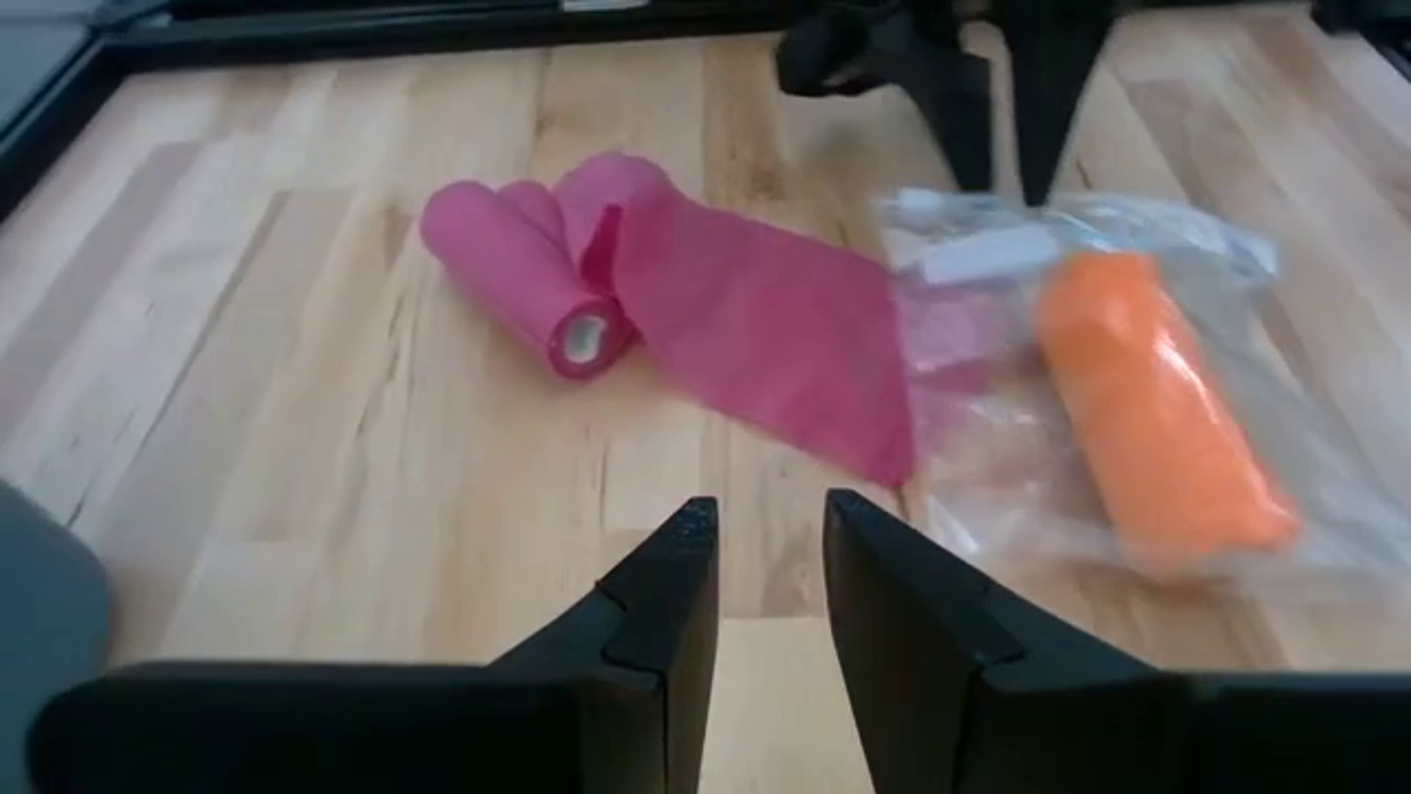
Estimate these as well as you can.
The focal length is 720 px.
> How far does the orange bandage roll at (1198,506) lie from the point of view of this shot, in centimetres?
20.0cm
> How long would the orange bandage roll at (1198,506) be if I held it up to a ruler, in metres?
0.102m
